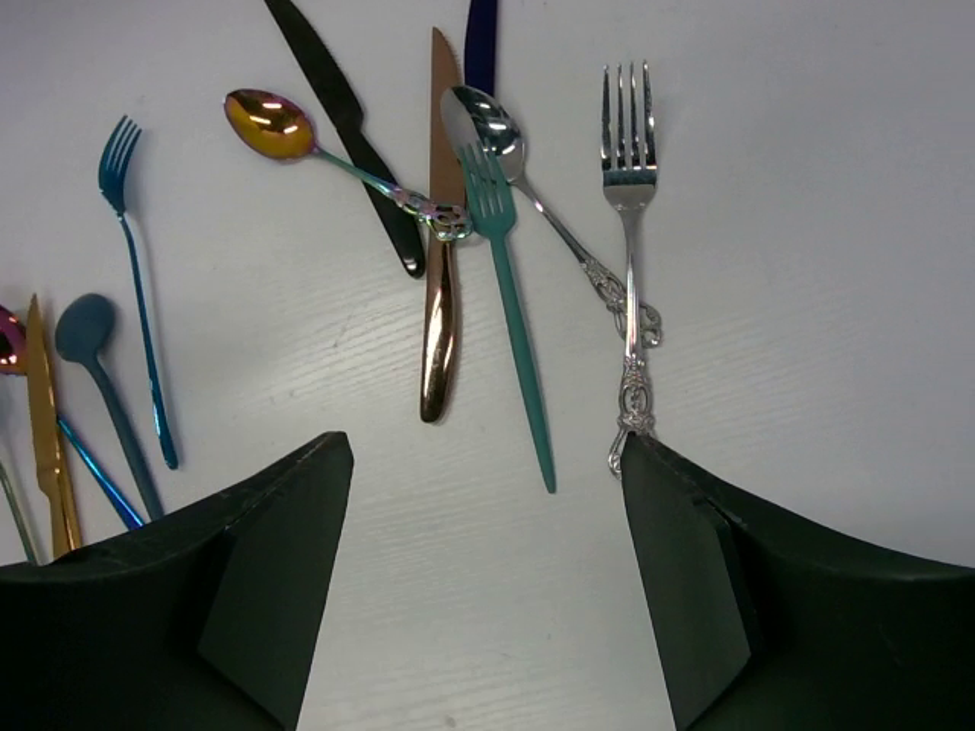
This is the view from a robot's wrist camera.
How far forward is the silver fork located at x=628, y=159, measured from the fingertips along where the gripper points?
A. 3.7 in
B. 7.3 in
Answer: B. 7.3 in
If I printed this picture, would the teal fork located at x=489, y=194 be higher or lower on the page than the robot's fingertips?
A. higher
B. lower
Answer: A. higher
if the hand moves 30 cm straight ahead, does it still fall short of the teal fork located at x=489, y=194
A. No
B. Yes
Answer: A. No
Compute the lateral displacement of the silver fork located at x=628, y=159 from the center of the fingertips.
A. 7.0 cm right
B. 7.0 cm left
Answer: A. 7.0 cm right
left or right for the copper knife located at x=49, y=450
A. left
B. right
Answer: A. left
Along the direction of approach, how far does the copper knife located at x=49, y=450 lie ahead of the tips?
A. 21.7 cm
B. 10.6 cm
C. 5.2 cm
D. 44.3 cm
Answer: B. 10.6 cm
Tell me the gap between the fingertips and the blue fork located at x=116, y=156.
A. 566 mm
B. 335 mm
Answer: B. 335 mm
